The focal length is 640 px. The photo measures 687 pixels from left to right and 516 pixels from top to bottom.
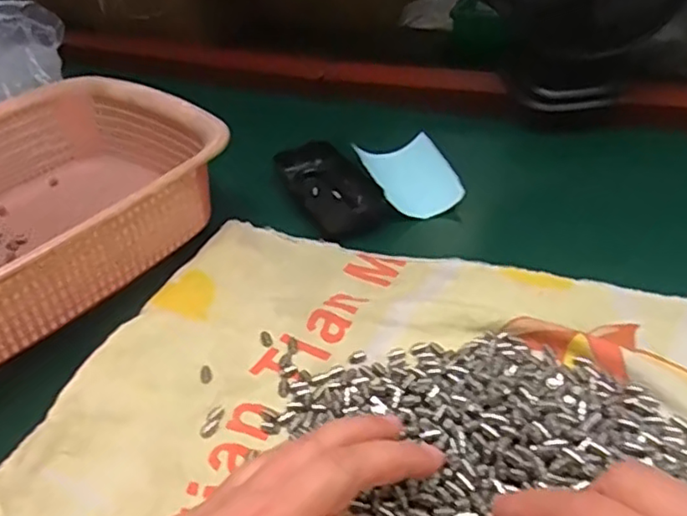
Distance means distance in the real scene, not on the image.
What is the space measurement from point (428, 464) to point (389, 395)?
6.9cm

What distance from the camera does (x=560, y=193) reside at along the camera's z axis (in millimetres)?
598

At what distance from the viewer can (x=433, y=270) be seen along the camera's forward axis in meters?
0.42

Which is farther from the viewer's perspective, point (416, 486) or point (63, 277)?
point (63, 277)

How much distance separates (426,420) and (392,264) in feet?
0.46

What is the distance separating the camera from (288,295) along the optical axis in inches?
16.23

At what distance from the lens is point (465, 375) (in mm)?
333

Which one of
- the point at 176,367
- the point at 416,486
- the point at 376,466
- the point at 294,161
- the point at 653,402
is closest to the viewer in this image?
the point at 376,466

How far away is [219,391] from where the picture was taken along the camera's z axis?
1.171 ft

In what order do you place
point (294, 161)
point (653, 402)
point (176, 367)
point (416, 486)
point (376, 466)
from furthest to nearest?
point (294, 161), point (176, 367), point (653, 402), point (416, 486), point (376, 466)

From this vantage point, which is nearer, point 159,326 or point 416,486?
point 416,486

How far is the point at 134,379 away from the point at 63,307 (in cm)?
6.9

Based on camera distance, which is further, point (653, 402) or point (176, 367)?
point (176, 367)

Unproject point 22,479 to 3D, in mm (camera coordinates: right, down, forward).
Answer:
(-158, 109, 315)

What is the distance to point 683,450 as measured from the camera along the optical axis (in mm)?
303

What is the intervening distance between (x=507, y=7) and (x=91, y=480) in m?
0.45

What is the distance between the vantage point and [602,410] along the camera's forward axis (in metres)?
0.31

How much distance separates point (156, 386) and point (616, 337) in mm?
262

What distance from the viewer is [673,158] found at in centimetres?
55.2

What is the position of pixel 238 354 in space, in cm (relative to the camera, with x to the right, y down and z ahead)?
(-6.2, 5.7, 37.8)

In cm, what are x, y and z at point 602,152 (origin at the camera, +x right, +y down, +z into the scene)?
(23.0, -9.3, 56.9)

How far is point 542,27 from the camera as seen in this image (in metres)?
0.52

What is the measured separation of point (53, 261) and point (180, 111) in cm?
15.3
